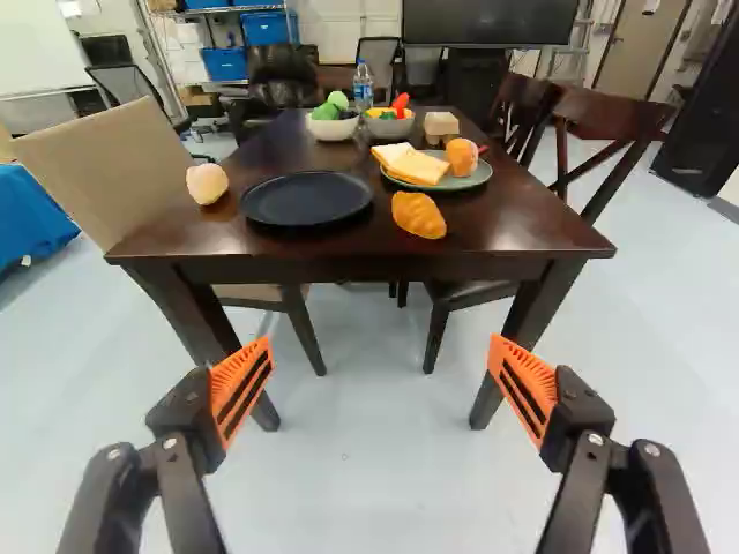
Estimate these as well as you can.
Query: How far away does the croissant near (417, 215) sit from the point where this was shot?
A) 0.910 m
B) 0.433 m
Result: B)
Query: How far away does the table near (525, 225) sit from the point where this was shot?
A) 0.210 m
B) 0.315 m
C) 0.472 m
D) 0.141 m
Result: C)
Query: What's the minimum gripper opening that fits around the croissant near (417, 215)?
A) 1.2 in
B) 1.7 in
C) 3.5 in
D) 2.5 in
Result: C)
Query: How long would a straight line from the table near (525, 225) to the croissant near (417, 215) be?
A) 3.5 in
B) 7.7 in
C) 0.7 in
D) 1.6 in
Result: B)
